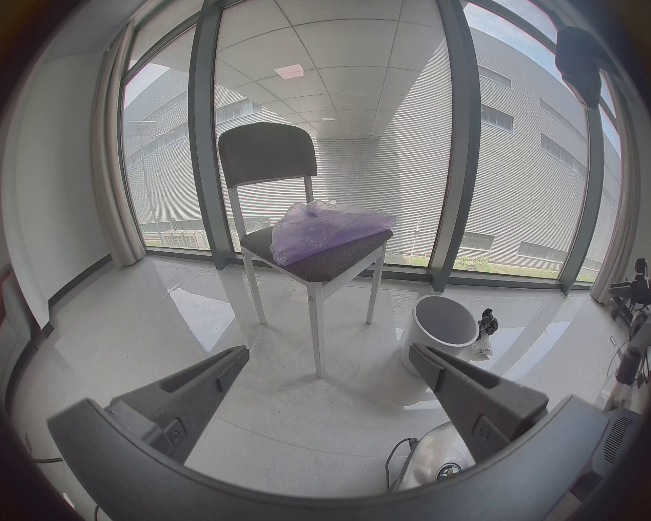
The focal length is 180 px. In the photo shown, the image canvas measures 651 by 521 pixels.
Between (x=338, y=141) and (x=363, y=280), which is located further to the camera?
(x=363, y=280)

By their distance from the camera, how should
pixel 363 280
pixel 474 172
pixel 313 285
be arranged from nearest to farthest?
pixel 313 285, pixel 474 172, pixel 363 280

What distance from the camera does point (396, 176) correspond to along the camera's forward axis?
83.1 centimetres

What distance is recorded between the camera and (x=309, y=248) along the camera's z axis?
0.39m

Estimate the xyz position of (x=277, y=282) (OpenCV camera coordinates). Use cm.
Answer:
(-28.4, 12.8, 102.2)

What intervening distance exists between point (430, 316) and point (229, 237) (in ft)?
4.39

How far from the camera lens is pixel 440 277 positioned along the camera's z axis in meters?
0.89

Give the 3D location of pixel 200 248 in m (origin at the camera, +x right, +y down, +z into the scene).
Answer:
(-1.110, -0.115, 1.368)

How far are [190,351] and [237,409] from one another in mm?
349

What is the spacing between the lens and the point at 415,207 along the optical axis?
890 millimetres

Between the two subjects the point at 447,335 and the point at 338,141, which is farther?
the point at 338,141

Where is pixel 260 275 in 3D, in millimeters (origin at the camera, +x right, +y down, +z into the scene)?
(-418, 93, 1094)

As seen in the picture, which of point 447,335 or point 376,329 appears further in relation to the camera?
point 376,329

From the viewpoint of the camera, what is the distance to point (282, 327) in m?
0.73

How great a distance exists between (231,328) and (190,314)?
0.974 feet

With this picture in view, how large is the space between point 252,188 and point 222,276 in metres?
0.61

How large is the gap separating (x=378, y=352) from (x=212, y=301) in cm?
88.8

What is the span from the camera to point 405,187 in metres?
0.85

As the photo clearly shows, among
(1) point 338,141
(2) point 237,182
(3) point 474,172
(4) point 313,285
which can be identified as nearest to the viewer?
(4) point 313,285

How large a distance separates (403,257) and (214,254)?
51.27 inches

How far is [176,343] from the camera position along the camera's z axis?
60.3cm

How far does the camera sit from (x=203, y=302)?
2.803 feet

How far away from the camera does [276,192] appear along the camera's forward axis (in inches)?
39.45
